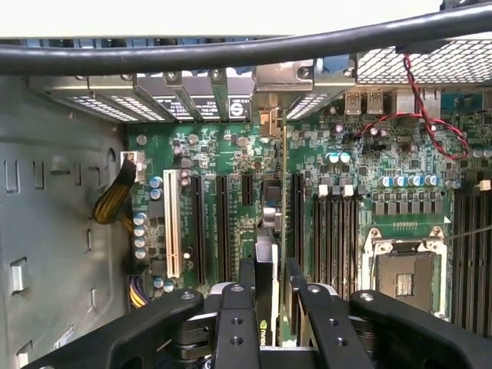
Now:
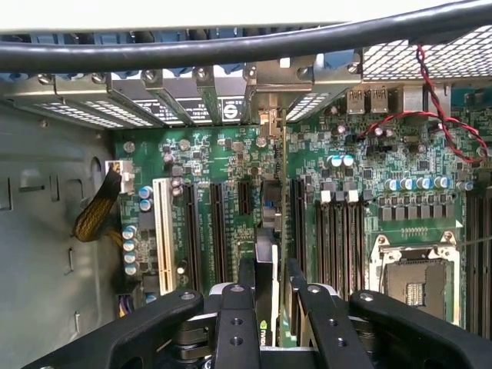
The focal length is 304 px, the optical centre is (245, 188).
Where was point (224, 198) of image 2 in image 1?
[229, 190]
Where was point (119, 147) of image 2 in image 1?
[132, 140]
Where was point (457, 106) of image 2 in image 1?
[447, 110]
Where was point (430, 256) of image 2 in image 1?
[420, 249]
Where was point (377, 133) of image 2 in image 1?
[373, 133]
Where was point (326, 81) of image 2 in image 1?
[324, 84]
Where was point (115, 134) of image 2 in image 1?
[129, 127]
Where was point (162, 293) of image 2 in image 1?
[169, 276]
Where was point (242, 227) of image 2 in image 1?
[245, 217]
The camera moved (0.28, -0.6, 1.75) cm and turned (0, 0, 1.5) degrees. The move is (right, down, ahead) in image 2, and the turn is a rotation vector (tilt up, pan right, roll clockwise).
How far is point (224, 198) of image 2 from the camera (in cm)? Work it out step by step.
Match in image 1: (229, 190)
Lens distortion: small
With the camera's turn undone = (229, 190) rotated by (0, 0, -1.5) degrees = (229, 190)
Parallax in y = 190 - 198 = -8 px, too small to triangulate
Estimated depth ≈ 23.3 cm
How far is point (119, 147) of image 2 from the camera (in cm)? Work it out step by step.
Match in image 1: (132, 140)
Lens distortion: small
With the camera's turn undone = (132, 140) rotated by (0, 0, -1.5) degrees = (131, 143)
Parallax in x = 131 - 119 = 12 px
Pixels from centre = 131 - 245 = -114 px
Depth = (focal length × move right - pixels from centre × move ahead) / parallax = (304 × 0.28 - (-114) × 1.75) / 12 = (85.12 - (-199.5)) / 12 = 284.62 / 12 = 23.7 cm
